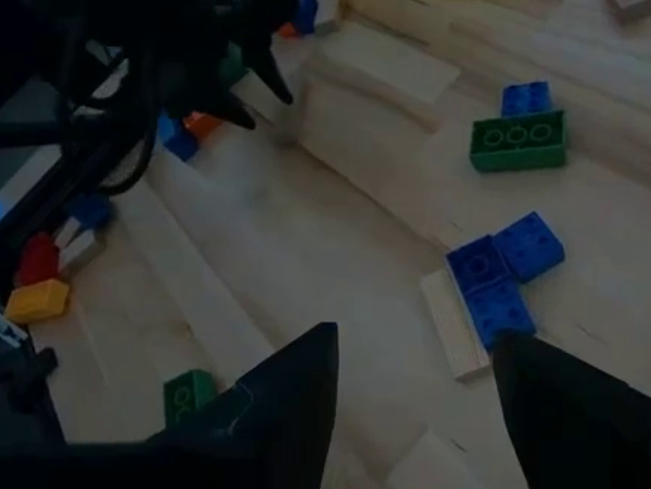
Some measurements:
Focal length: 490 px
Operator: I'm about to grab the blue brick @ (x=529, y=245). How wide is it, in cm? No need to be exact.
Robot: Best guess: 3 cm.
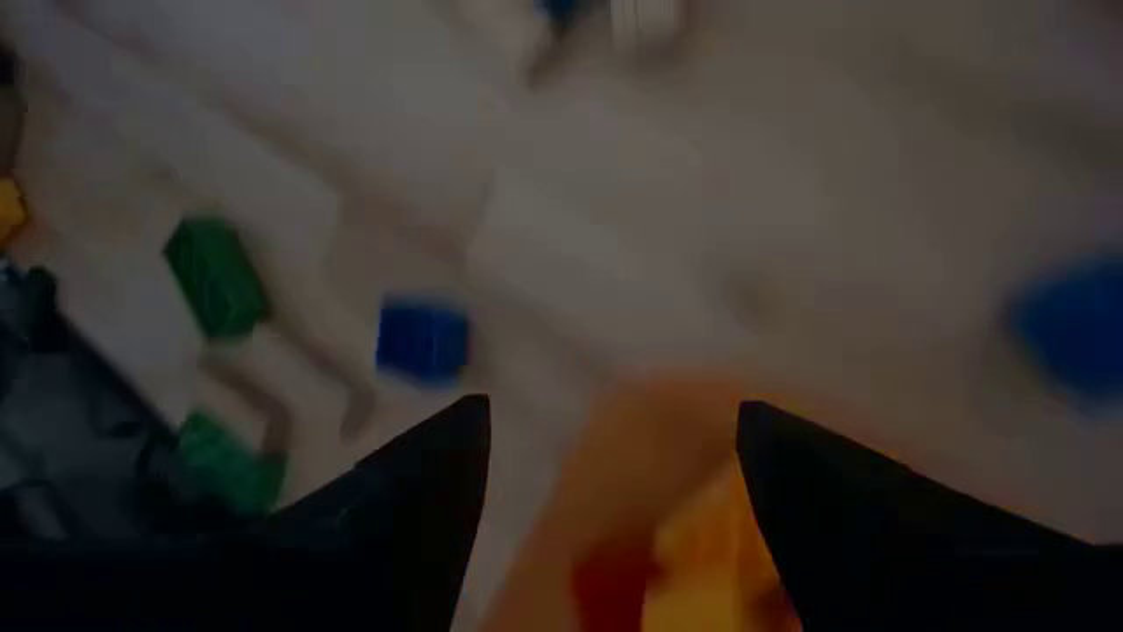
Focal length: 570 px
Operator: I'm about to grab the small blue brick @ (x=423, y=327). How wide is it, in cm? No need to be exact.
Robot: Best guess: 4 cm.
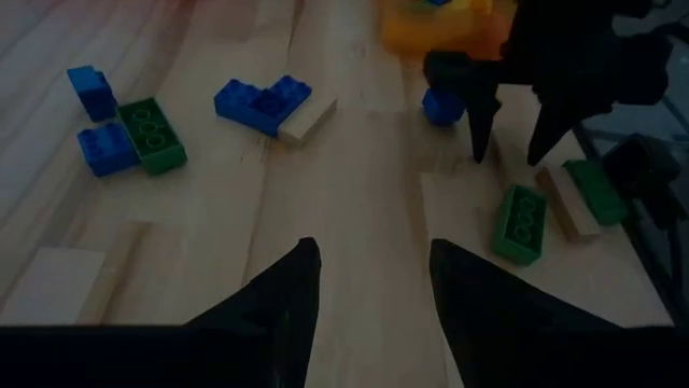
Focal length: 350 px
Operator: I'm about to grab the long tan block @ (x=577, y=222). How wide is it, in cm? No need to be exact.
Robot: Best guess: 3 cm.
